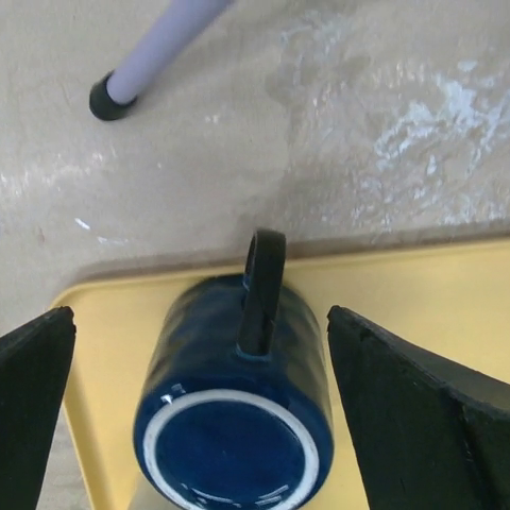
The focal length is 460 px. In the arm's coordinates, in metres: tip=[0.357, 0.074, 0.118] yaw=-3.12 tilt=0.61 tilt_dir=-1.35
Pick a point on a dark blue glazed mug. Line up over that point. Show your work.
Dark blue glazed mug: pixel (227, 414)
Going straight down, the gripper lands at: (225, 270)
Offset right in the image ≈ 0.009 m
Offset up in the image ≈ -0.036 m
Image right, in the arm's axes = (cos(yaw), sin(yaw)) = (cos(-3.12), sin(-3.12)) = (-1.000, -0.022)
Image up, in the arm's axes = (-sin(yaw), cos(yaw)) = (0.022, -1.000)
Move = offset right × image right + offset up × image up = 0.009 × (-1.000, -0.022) + (-0.036) × (0.022, -1.000) = (-0.010, 0.036) m
New position = tip + move = (0.357, 0.074) + (-0.010, 0.036) = (0.347, 0.110) m
Length of the move = √((-0.010)² + 0.036²) = 0.037 m
Lined up before moving (within 0.02 m)? 0.037 ≥ 0.02, so no
